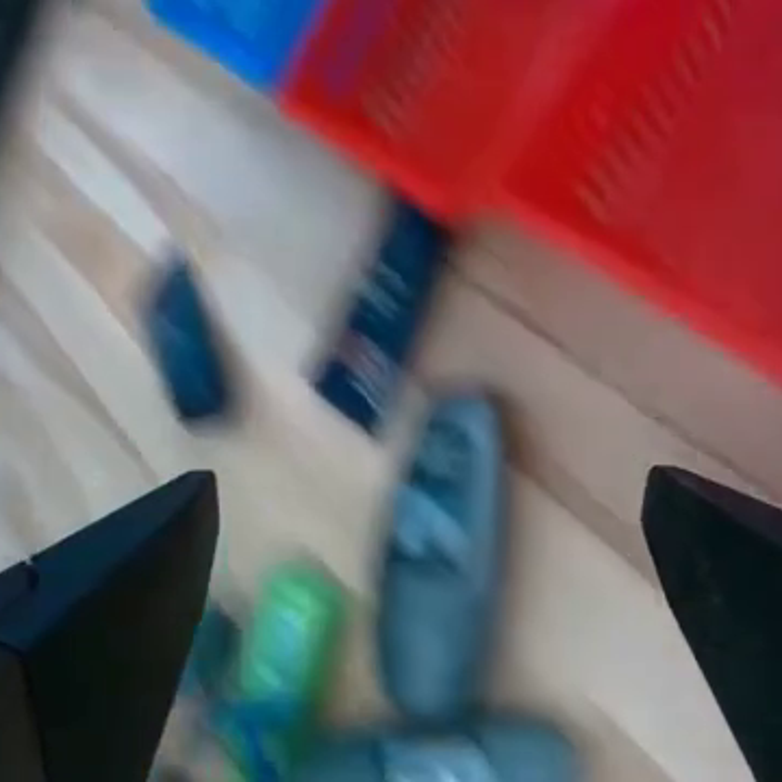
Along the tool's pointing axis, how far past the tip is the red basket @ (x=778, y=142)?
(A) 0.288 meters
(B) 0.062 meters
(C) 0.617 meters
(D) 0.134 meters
(D)
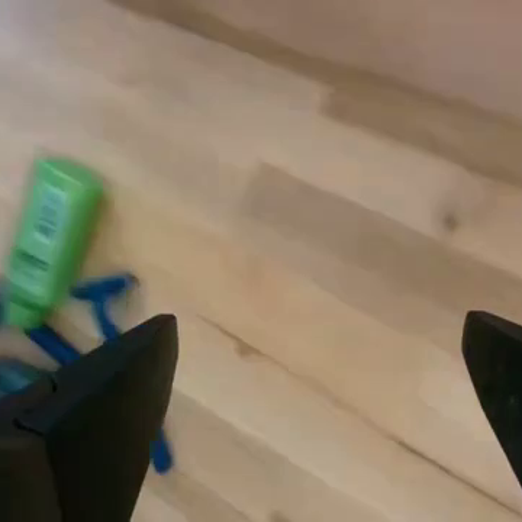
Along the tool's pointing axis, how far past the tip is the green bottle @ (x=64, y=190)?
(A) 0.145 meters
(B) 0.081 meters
(A)
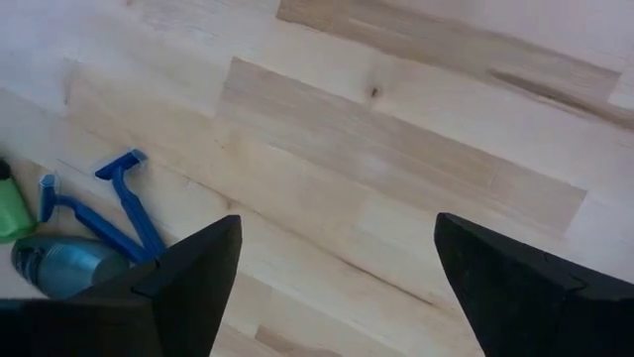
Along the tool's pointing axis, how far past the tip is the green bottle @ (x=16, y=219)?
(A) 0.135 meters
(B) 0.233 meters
(A)
